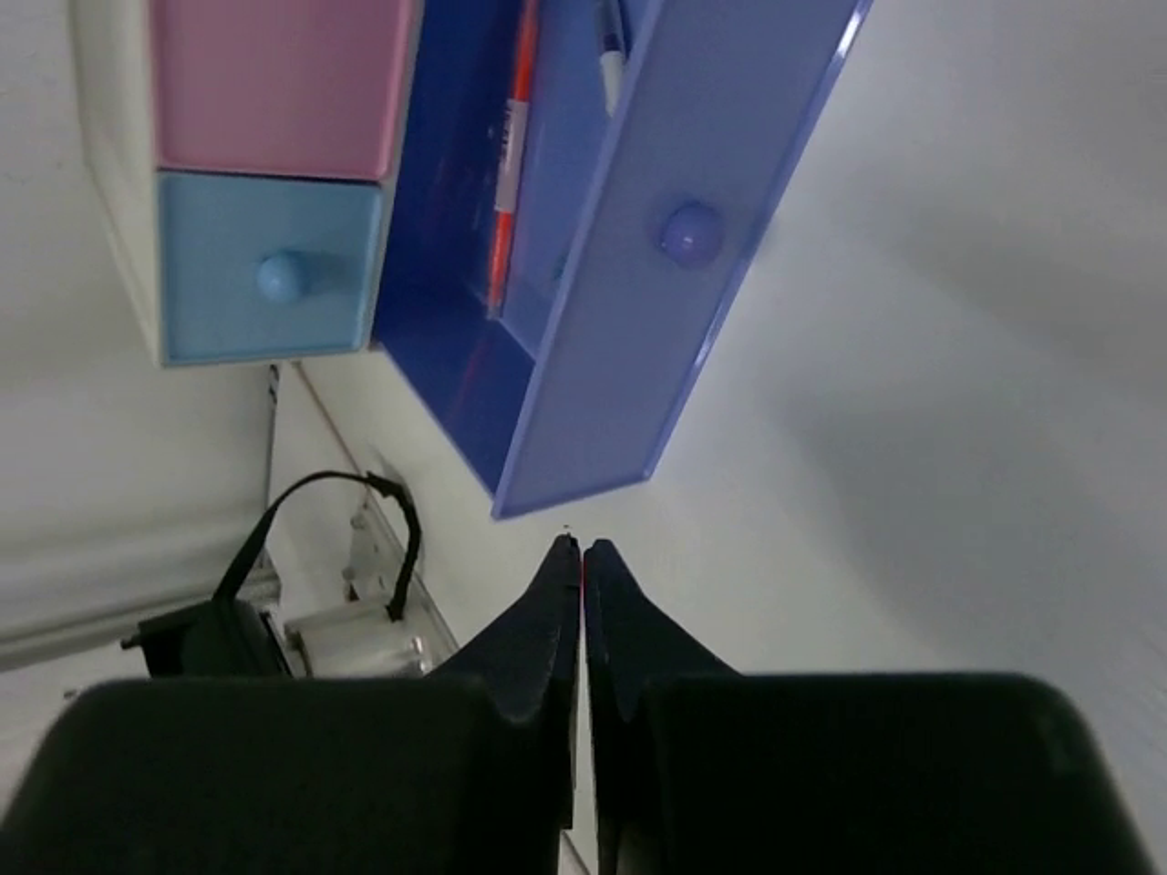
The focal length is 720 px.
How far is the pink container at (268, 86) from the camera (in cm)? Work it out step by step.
Actual size ~ 7.6 cm
Opposite edges: (155, 90), (402, 90)
Size in the image = 402 - 155 = 247 px
Depth = focal length * actual size / size in the image = 720 * 7.6 / 247 = 22.2 cm
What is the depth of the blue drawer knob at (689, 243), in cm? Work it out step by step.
Actual size ~ 1.9 cm
Opposite edges: (679, 265), (708, 206)
Size in the image = sqrt((708 - 679)**2 + (265 - 206)**2) = 66 px
Depth = focal length * actual size / size in the image = 720 * 1.9 / 66 = 20.7 cm
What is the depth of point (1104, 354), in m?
0.168
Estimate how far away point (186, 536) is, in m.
0.830
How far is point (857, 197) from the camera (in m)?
0.212
